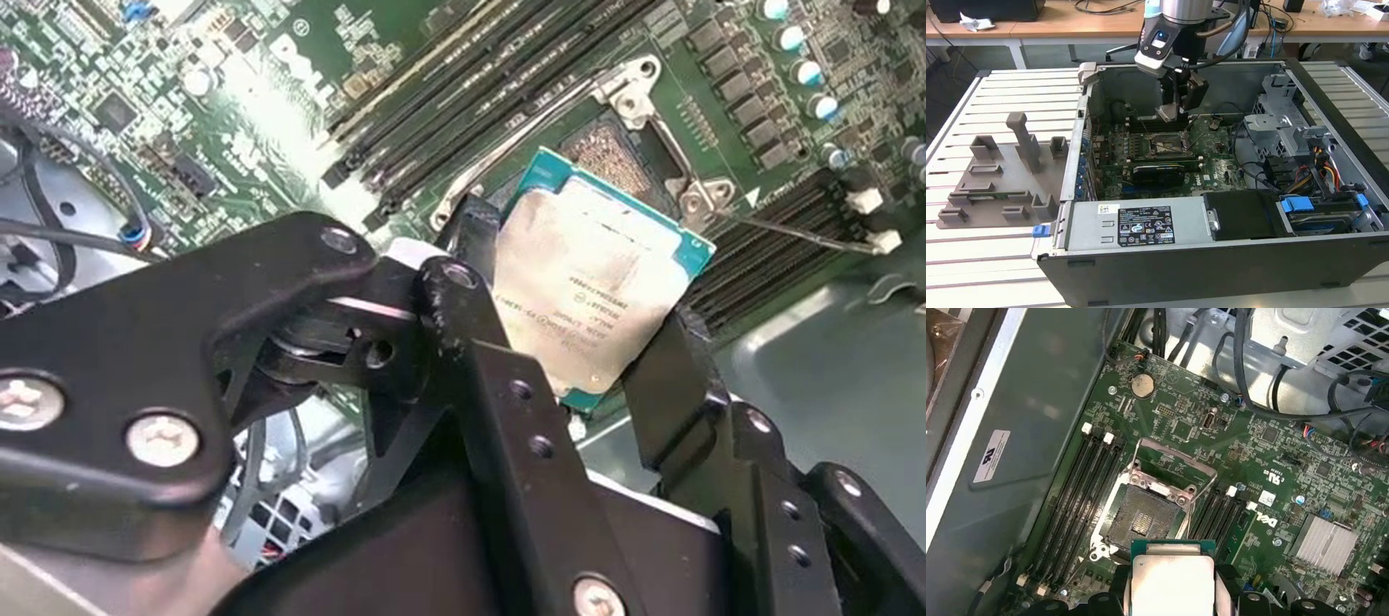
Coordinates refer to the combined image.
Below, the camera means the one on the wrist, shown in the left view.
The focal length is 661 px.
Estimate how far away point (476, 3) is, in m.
0.22
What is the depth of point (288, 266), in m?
0.10
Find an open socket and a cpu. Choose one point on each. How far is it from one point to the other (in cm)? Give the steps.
Open socket: pixel (641, 147), depth ≈ 24.6 cm
Cpu: pixel (598, 302), depth ≈ 14.9 cm
Offset across the image ≈ 6.7 cm
Depth offset = 24.6 − 14.9 = 9.7 cm
Distance = √(offset across the image² + depth offset²) = √(6.7² + 9.7²) = 11.8 cm
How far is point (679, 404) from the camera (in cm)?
13.6
